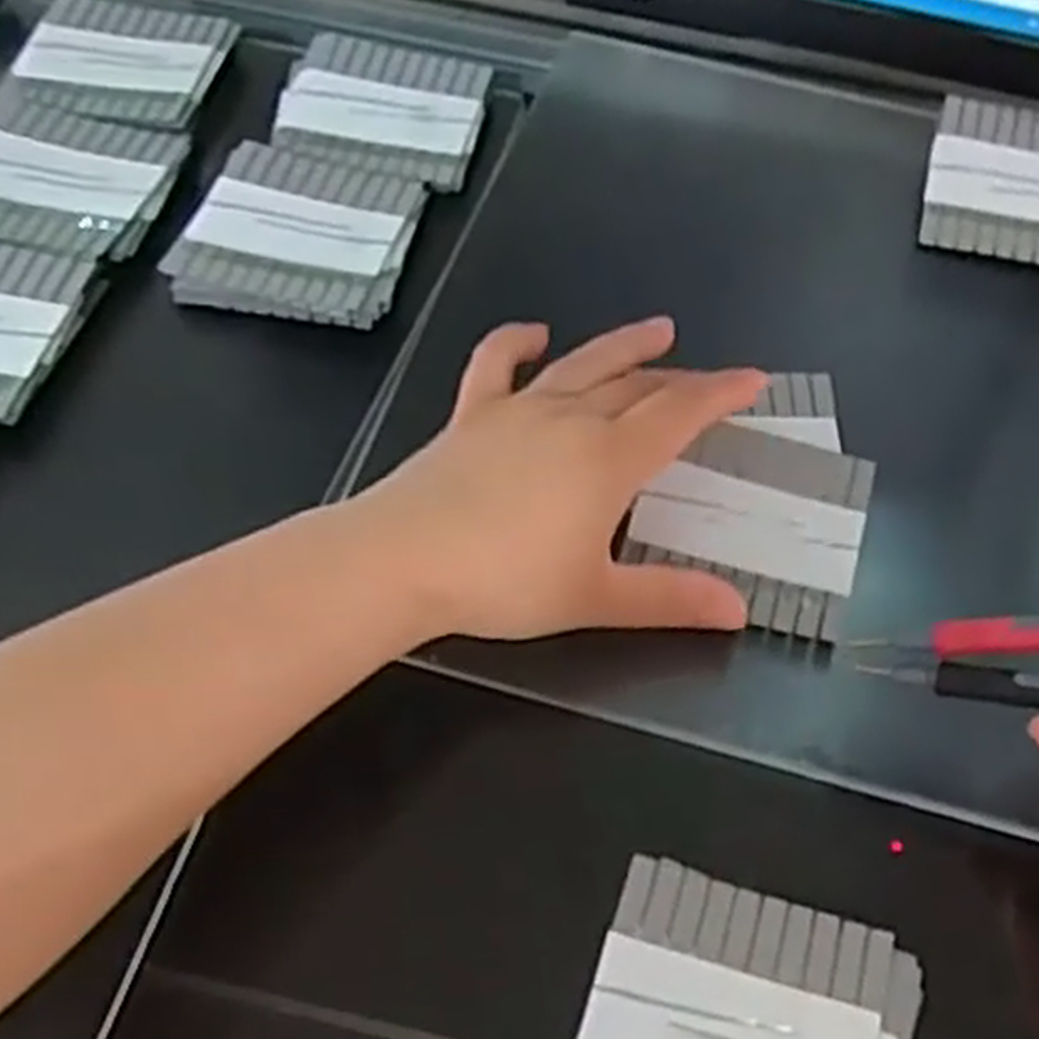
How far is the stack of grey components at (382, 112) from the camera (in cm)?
52.5
